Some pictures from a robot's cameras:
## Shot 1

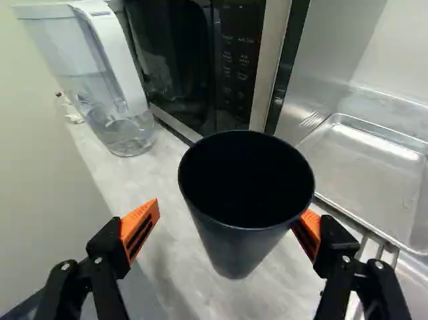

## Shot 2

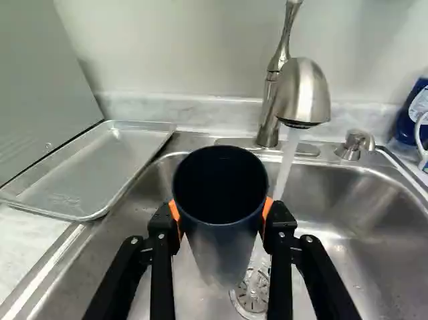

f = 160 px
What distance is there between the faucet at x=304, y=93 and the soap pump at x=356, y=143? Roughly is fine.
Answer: 0.31 m
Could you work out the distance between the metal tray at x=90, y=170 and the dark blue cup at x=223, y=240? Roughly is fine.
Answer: 0.38 m
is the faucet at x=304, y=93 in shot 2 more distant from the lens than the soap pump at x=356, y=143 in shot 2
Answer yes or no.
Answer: no
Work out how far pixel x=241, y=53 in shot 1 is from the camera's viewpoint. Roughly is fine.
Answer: 0.16 m
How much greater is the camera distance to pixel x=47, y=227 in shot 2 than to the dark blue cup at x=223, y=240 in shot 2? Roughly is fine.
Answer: 0.14 m
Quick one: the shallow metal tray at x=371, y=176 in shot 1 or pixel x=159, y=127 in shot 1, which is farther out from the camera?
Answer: pixel x=159, y=127 in shot 1
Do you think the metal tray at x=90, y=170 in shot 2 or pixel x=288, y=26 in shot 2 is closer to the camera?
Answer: pixel x=288, y=26 in shot 2
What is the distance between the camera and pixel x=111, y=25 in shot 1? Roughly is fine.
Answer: 0.18 m
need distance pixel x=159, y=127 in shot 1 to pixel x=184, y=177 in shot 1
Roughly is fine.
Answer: 0.39 m
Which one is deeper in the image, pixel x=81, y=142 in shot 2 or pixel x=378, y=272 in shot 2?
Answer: pixel x=81, y=142 in shot 2
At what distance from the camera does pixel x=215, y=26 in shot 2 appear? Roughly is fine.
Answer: 0.36 m
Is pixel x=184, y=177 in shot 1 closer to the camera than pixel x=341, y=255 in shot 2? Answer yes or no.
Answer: yes
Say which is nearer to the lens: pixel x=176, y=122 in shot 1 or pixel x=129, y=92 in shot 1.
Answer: pixel x=129, y=92 in shot 1
